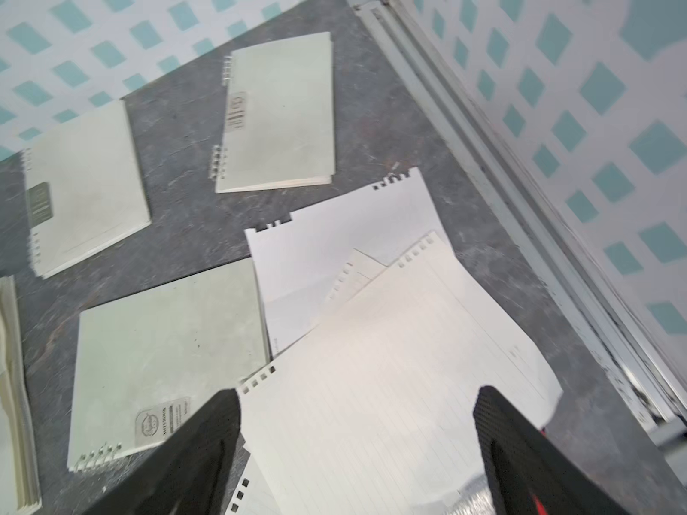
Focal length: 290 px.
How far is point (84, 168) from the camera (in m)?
0.344
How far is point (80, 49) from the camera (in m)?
0.337
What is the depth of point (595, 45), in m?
0.210
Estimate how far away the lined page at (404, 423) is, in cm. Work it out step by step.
Physical size ≈ 17.7 cm
Endpoints: (321, 322), (457, 488)
Size in the image = √((457 − 321)² + (488 − 322)²) = 215 px
Depth = focal length × physical size ÷ size in the image = 290 × 17.7 ÷ 215 = 23.9 cm
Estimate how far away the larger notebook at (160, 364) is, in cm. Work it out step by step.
Physical size ≈ 17.7 cm
Endpoints: (73, 393), (263, 331)
Size in the image = √((263 − 73)² + (393 − 331)²) = 200 px
Depth = focal length × physical size ÷ size in the image = 290 × 17.7 ÷ 200 = 25.7 cm
